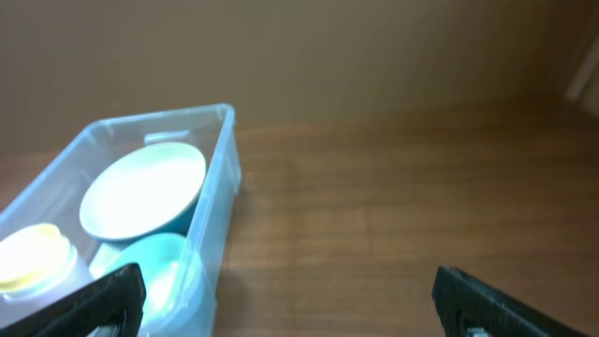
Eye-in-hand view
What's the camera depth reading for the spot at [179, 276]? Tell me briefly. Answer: About 27.0 centimetres.
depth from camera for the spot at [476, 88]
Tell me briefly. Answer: Approximately 65.6 centimetres.
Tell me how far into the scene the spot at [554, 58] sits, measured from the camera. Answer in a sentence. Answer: I'd estimate 61.2 centimetres.
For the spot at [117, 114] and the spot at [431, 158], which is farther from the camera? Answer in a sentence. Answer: I'd go with the spot at [117, 114].
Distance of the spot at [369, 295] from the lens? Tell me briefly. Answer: Around 36.6 centimetres.
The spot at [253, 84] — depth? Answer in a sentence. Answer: The depth is 65.9 centimetres.
